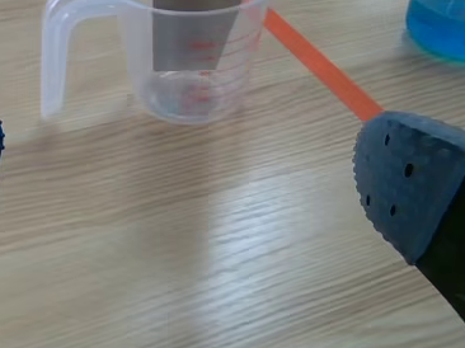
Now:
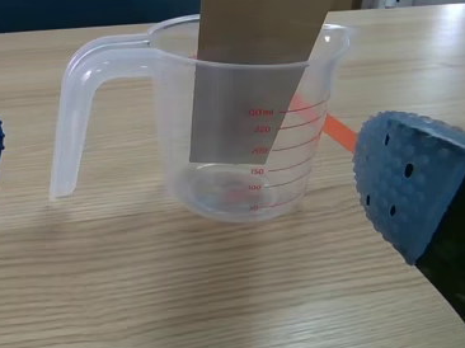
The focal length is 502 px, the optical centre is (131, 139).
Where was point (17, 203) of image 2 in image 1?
[14, 120]
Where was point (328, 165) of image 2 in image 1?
[270, 65]
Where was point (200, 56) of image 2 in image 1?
[155, 5]
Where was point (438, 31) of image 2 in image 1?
out of view
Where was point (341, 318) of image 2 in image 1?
[266, 195]
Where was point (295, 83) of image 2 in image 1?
[231, 23]
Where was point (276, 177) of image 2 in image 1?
[221, 90]
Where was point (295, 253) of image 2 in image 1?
[237, 146]
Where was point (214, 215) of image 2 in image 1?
[174, 121]
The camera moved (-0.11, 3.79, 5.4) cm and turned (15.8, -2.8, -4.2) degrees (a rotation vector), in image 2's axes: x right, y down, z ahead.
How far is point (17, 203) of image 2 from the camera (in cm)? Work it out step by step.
In image 1: (14, 120)
Lens distortion: small
Corrected for the turn = (14, 120) rotated by (-15.8, 2.8, 4.2) degrees = (34, 252)
Disparity in y = 252 - 203 = 49 px
Pixels from centre = 252 - 139 = 113 px
Depth = (focal length * move down - pixels from centre * move ahead) / disparity = (502 * 3.79 - 113 * 5.4) / 49 = (1902.58 - 610.2) / 49 = 1292.38 / 49 = 26.4 cm
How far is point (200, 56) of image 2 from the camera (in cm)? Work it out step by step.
In image 1: (155, 5)
Lens distortion: small
Corrected for the turn = (155, 5) rotated by (-15.8, 2.8, 4.2) degrees = (183, 149)
Disparity in y = 149 - 56 = 93 px
Pixels from centre = 149 - 139 = 10 px
Depth = (focal length * move down - pixels from centre * move ahead) / disparity = (502 * 3.79 - 10 * 5.4) / 93 = (1902.58 - 54) / 93 = 1848.58 / 93 = 19.9 cm
